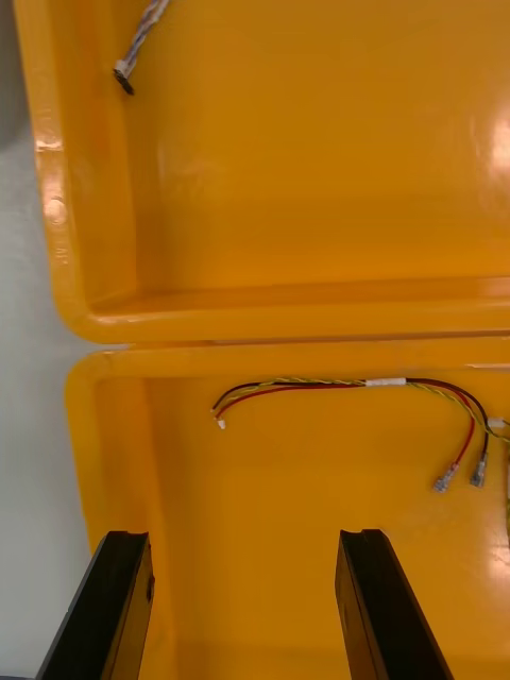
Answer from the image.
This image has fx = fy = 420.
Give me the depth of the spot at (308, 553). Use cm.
Around 28.9 cm

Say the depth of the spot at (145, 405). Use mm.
Around 278 mm

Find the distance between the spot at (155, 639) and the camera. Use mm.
Around 286 mm

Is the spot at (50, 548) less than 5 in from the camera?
No

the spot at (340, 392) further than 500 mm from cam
No

